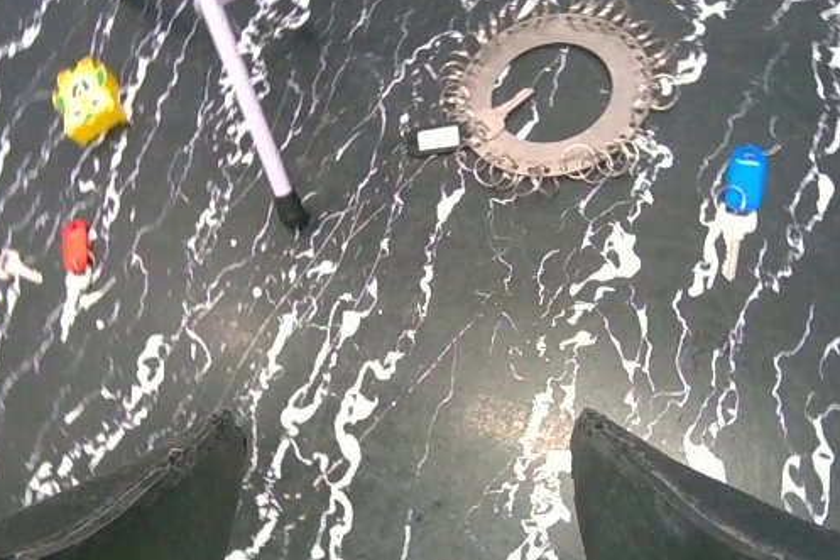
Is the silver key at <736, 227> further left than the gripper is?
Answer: No.
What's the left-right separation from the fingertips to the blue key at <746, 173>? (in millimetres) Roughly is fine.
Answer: right: 219
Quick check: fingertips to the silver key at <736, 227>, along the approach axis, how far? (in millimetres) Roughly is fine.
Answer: 246
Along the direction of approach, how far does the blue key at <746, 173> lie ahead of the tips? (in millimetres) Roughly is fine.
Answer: 278
